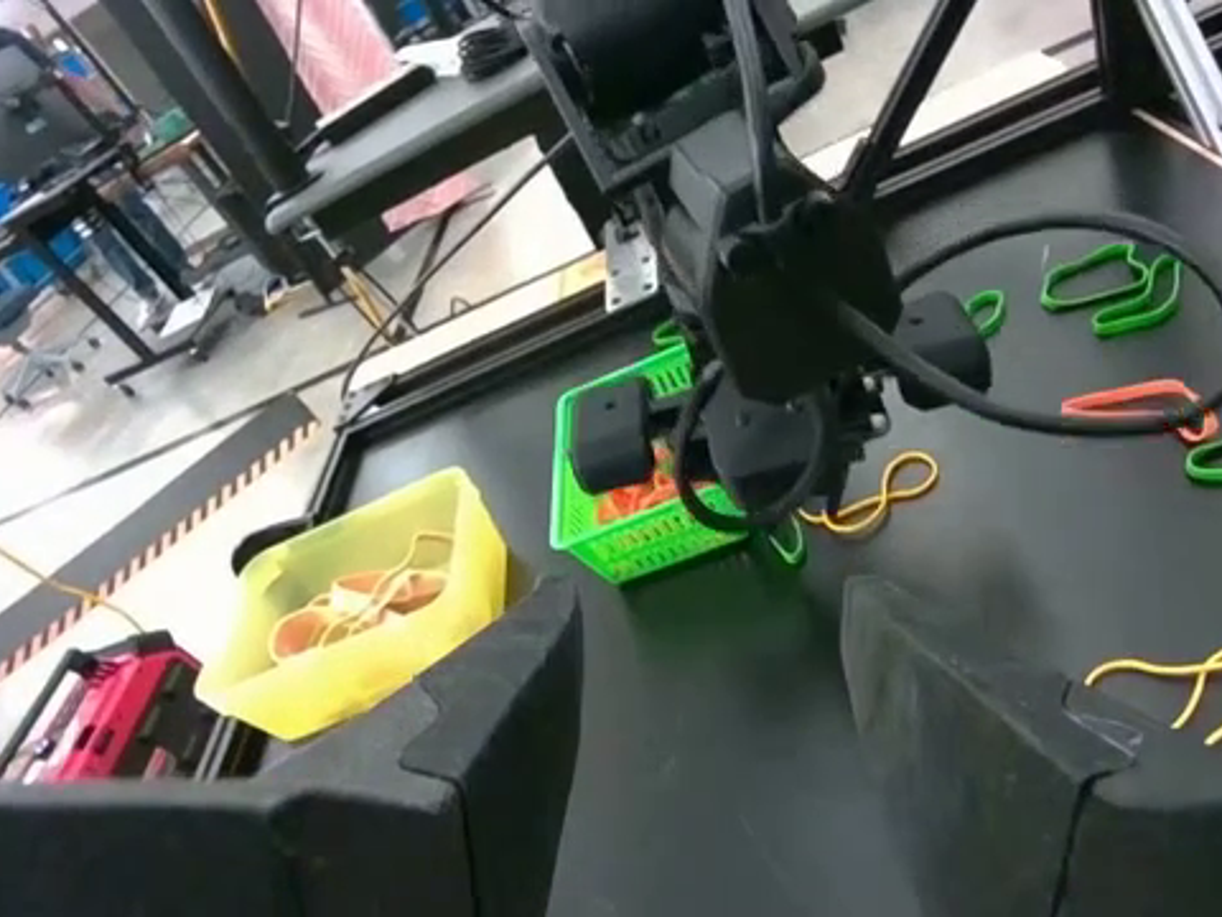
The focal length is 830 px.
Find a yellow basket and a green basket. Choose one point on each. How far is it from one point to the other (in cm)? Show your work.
Yellow basket: pixel (291, 696), depth ≈ 49.6 cm
Green basket: pixel (653, 538), depth ≈ 46.8 cm
Offset across the image ≈ 23.9 cm
Depth offset = 49.6 - 46.8 = 2.8 cm
Straight-line distance = sqrt(offset across the image^2 + depth offset^2) = sqrt(23.9^2 + 2.8^2) = 24.1 cm
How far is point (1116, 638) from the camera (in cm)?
34.5
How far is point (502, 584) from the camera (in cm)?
53.9
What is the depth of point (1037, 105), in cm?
66.2
